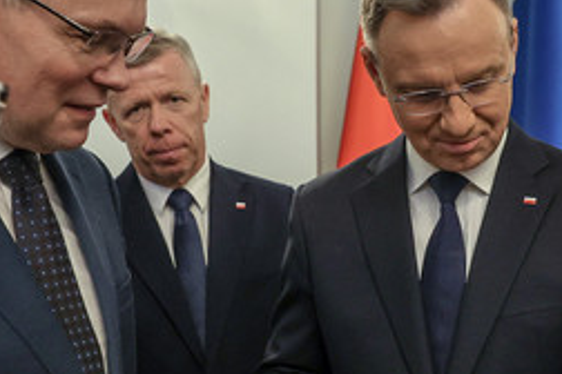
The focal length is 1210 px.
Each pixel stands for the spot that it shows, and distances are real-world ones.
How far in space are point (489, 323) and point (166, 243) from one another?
4.97 ft

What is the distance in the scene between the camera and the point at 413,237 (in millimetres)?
2259

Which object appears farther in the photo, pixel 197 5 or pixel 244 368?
pixel 197 5

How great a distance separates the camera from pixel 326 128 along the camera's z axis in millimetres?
5307

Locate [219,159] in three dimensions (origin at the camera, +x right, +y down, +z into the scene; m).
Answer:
(-0.24, -0.11, 4.92)

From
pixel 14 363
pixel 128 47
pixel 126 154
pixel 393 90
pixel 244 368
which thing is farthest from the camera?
pixel 126 154

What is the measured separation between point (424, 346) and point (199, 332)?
136 cm

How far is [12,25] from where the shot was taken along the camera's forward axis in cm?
180

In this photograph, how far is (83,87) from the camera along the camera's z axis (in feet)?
6.09

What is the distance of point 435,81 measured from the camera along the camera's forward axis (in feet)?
7.44

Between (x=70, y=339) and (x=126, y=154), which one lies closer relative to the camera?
(x=70, y=339)

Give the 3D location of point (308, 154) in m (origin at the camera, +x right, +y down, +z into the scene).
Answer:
(0.12, -0.13, 4.95)

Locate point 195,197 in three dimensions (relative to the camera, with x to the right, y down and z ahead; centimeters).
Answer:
(-25, 3, 365)

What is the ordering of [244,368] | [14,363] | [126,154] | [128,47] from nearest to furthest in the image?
[14,363] → [128,47] → [244,368] → [126,154]

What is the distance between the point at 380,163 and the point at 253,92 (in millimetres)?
2583

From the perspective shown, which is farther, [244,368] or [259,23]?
[259,23]

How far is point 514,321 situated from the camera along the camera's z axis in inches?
83.5

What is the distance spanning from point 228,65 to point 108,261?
3044 mm

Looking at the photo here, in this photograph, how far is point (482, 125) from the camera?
227 cm

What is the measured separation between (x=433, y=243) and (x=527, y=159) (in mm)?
247

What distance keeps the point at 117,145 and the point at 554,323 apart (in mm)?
2892

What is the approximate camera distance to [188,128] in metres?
3.59

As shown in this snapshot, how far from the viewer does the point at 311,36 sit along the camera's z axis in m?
4.95
